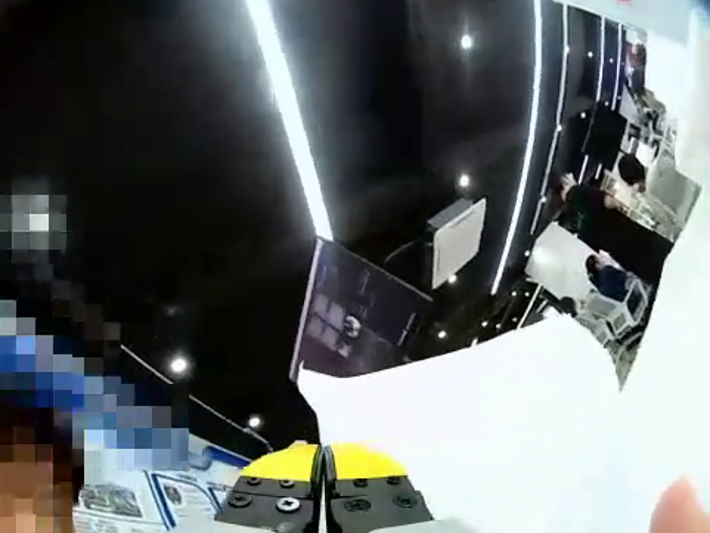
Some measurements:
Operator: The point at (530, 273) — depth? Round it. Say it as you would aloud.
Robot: five hundred sixty-nine centimetres
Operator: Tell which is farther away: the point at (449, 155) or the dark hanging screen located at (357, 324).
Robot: the point at (449, 155)
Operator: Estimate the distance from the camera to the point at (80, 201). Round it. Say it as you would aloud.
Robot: one hundred thirty-three centimetres
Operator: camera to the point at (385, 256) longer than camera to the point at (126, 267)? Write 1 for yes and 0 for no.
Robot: 1
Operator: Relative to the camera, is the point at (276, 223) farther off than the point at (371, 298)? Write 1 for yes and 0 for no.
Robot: 1
